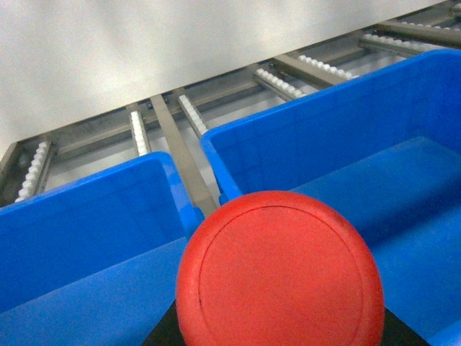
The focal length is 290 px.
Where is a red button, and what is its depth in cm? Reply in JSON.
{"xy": [279, 271], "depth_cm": 6.9}
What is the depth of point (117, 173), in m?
0.364
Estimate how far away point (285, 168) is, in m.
0.463
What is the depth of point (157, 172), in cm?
38.0
